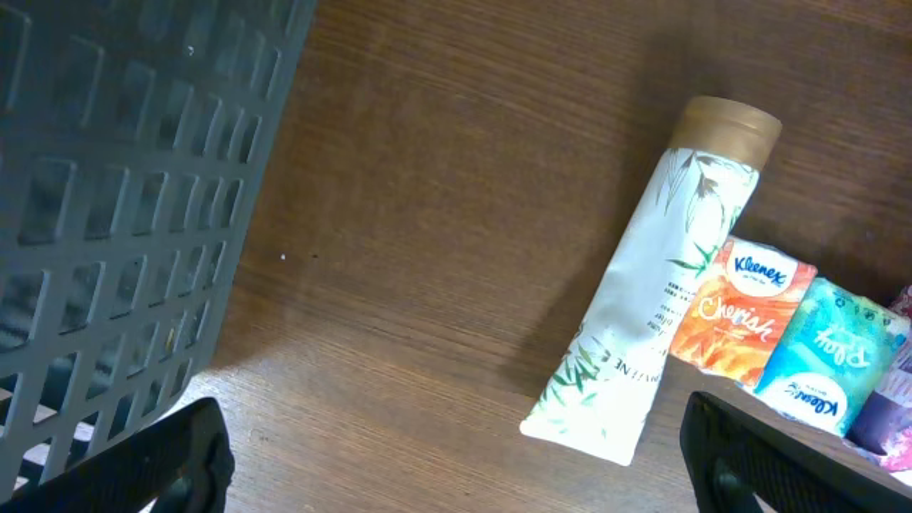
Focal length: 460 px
How far away is the packet at pixel (755, 285) from the hand's fingertips?
(A) 114 mm (B) 465 mm (C) 230 mm (D) 943 mm
Answer: (C)
